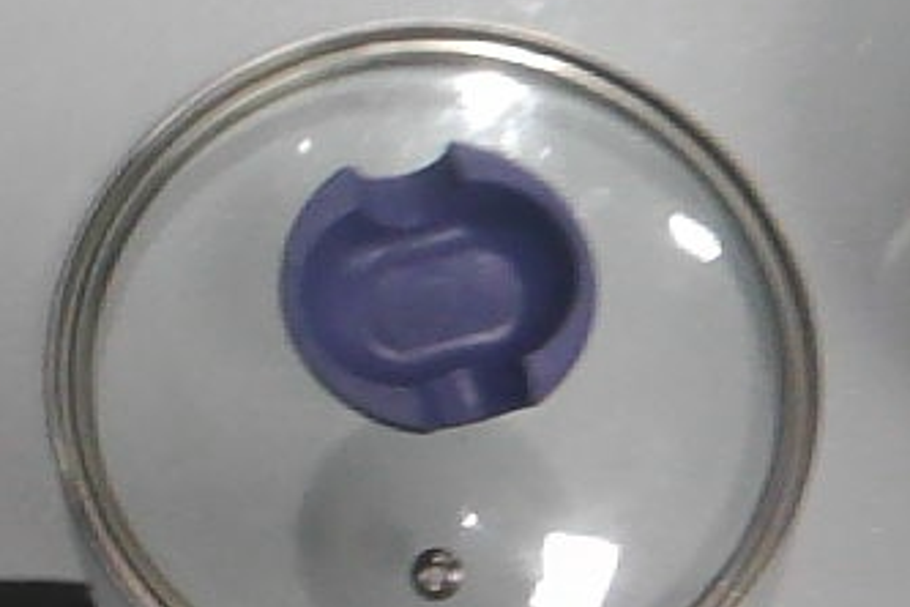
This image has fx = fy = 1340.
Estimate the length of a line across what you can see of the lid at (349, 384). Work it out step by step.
True size ≈ 17.0 cm
Opposite edges: (50, 384), (812, 384)
Size in pixels = 812 - 50 = 762 px
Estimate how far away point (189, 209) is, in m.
0.32
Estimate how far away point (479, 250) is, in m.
0.27
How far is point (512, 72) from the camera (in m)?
0.33
